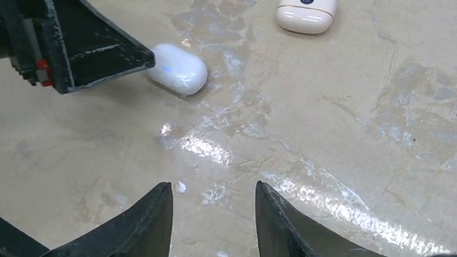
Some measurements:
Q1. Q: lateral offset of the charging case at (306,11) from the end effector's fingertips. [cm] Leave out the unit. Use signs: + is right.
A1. 8.4

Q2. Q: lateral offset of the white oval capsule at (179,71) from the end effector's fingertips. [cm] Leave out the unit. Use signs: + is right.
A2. -3.2

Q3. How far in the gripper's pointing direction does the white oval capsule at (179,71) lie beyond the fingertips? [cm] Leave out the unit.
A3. 17.9

